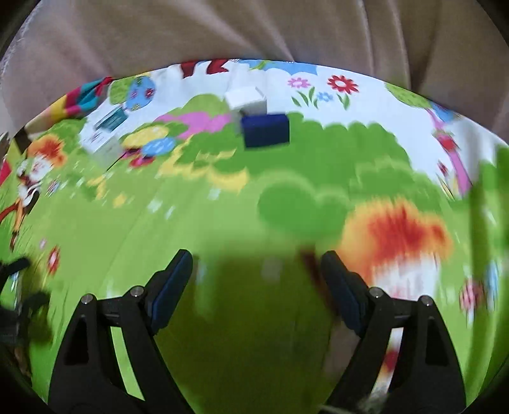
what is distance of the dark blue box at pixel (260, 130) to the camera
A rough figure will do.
Roughly 186 millimeters.
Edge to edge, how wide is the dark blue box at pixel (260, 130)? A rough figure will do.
Roughly 33 millimeters.
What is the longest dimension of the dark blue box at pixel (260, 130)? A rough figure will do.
Roughly 47 millimeters.
